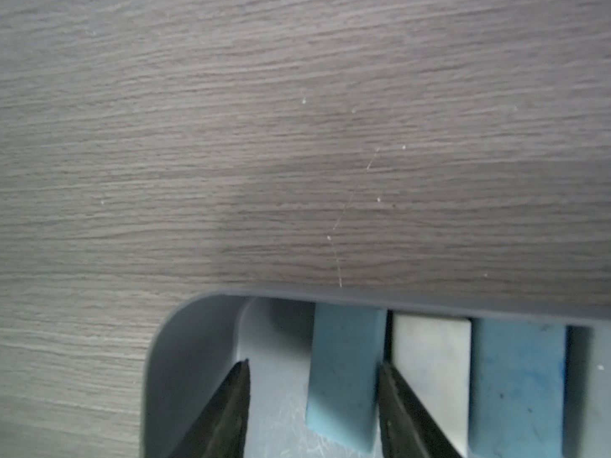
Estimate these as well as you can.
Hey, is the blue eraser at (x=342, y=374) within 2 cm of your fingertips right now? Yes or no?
yes
